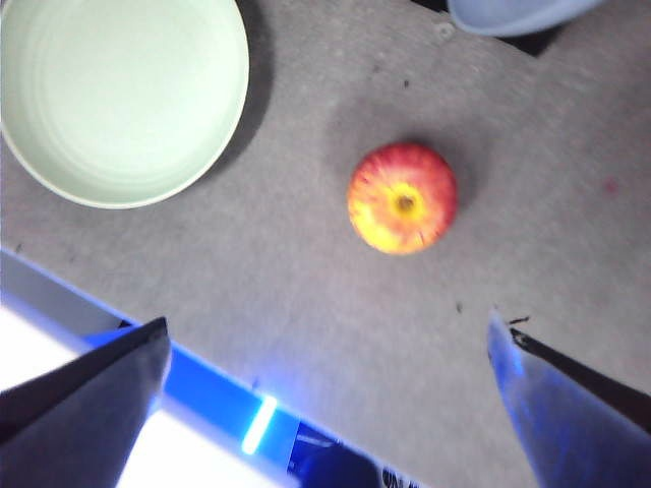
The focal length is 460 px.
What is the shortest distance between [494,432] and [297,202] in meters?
0.262

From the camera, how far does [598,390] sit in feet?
0.249

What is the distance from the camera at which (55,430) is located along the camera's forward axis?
64 millimetres

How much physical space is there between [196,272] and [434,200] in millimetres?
192

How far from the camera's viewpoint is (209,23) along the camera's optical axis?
335 millimetres

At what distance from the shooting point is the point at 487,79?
1.071ft

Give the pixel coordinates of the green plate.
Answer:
[127, 97]

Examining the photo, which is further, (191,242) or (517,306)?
(191,242)

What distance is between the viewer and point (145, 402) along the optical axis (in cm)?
8.8

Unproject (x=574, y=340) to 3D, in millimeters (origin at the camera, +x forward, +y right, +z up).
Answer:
(326, 170, -69)

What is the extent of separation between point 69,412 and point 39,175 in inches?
13.23

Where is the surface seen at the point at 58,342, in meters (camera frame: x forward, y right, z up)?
(0.373, -0.222, -0.081)

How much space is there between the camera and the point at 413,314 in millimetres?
339

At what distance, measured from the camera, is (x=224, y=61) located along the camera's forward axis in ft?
1.098

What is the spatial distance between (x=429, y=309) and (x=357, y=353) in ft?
0.207

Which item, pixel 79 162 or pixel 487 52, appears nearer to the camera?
pixel 487 52

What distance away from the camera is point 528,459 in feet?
0.291
